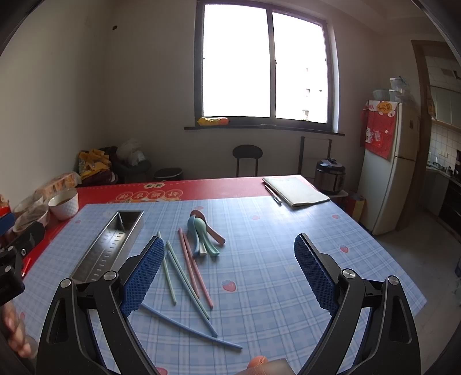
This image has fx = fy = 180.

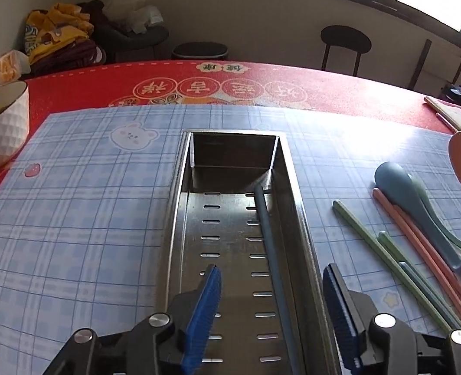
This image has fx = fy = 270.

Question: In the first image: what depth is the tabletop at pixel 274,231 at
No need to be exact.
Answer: Measured from the camera, the tabletop at pixel 274,231 is 452 mm away.

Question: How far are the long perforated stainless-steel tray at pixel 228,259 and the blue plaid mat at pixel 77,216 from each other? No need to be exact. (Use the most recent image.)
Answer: Measured point to point, the long perforated stainless-steel tray at pixel 228,259 and the blue plaid mat at pixel 77,216 are 147 mm apart.

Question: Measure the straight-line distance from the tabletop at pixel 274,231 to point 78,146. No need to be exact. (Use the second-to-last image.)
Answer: In the real scene, the tabletop at pixel 274,231 and point 78,146 are separated by 1355 mm, point to point.

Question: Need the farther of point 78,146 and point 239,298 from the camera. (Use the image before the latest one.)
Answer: Comparing point 78,146 with point 239,298, the object at greater depth is point 78,146.

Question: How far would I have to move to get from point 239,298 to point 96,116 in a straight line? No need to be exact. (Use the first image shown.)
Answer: Point 239,298 and point 96,116 are 1631 mm apart.

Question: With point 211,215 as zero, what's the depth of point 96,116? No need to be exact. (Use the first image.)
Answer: The camera's distance to point 96,116 is greater than its distance to point 211,215 by 577 mm.

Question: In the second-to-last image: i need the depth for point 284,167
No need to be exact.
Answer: From where the picture was taken, point 284,167 is about 1602 mm away.

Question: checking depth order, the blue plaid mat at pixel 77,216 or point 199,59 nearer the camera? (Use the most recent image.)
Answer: Between the blue plaid mat at pixel 77,216 and point 199,59, the lens is nearest to the blue plaid mat at pixel 77,216.

